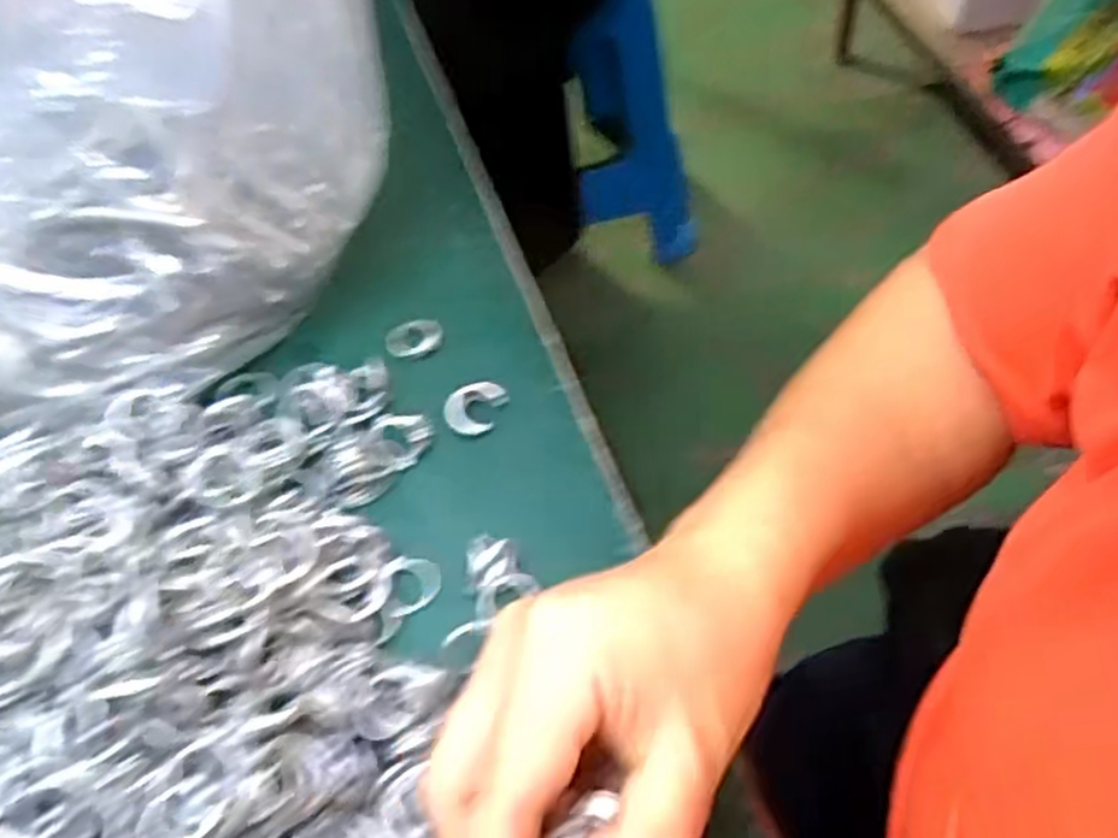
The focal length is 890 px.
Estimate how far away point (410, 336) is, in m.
0.442
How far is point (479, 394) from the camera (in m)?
0.407
